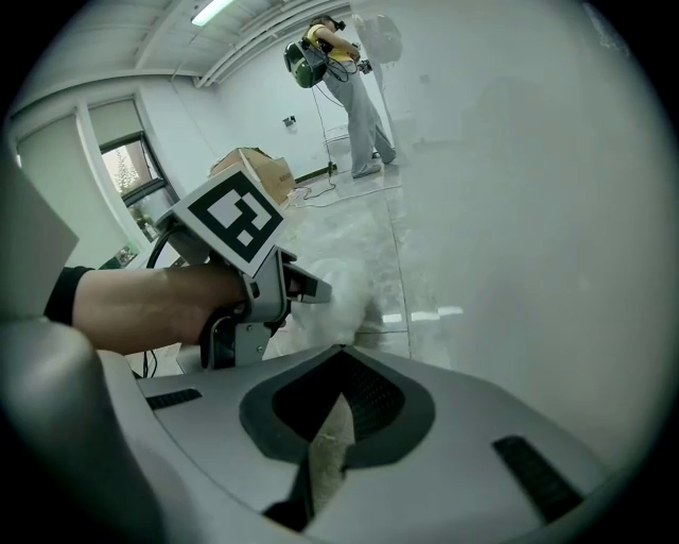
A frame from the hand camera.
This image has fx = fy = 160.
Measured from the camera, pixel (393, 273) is 33.8 cm away.
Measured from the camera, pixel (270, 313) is 11.0 cm away.
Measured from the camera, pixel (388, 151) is 128.2 cm away.
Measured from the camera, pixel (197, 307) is 9.5 cm away.
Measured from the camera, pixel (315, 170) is 240.6 cm away.
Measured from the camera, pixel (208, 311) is 10.2 cm away.
